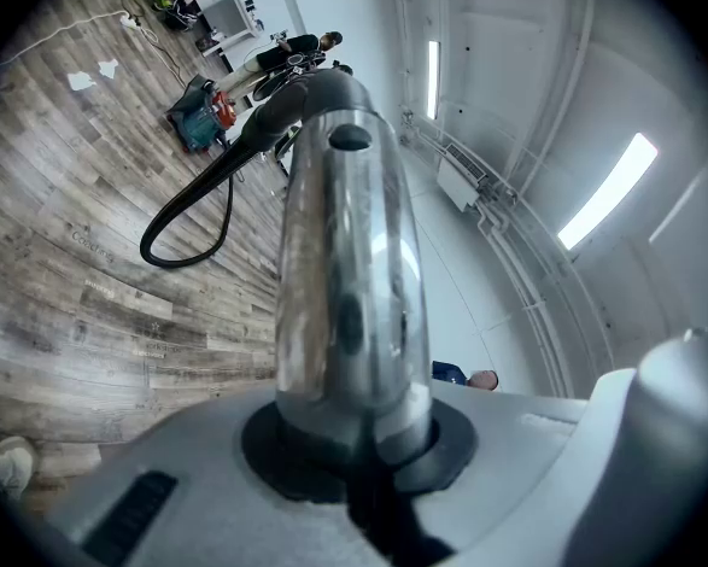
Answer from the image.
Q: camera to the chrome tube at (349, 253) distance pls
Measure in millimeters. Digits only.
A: 62
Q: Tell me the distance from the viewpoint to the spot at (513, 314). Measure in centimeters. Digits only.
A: 210.6
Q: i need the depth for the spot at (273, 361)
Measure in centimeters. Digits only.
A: 133.3
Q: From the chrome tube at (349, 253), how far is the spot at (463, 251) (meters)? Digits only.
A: 3.092
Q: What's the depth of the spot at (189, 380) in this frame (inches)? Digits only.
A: 23.7
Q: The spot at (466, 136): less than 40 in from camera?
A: no
